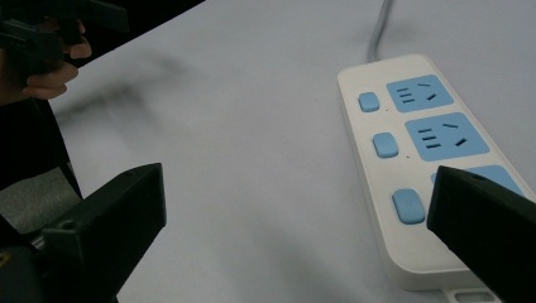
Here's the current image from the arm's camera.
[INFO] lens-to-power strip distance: 17 centimeters
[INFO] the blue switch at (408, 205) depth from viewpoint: 14 centimeters
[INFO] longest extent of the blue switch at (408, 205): 2 centimeters
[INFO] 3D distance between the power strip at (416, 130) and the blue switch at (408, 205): 5 centimeters
